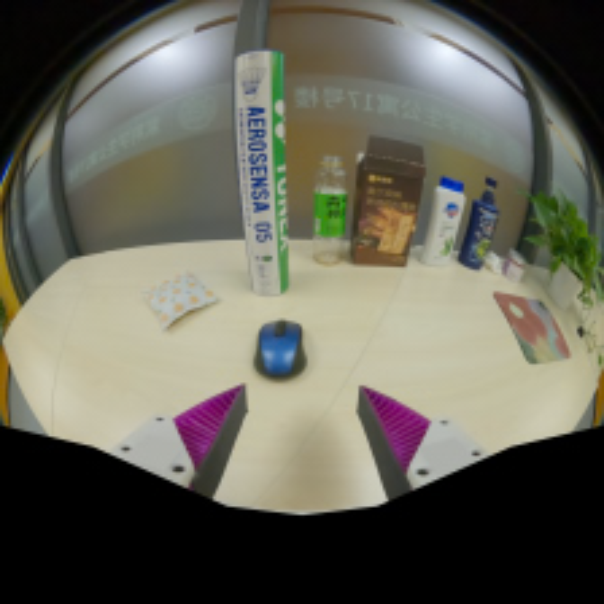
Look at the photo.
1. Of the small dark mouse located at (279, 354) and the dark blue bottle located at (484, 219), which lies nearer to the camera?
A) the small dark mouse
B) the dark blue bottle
A)
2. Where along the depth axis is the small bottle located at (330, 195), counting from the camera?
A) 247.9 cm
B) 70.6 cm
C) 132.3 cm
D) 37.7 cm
D)
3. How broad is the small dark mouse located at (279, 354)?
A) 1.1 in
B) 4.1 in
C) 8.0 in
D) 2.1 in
D)
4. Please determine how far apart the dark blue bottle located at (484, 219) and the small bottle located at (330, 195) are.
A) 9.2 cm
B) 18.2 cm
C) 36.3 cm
C)
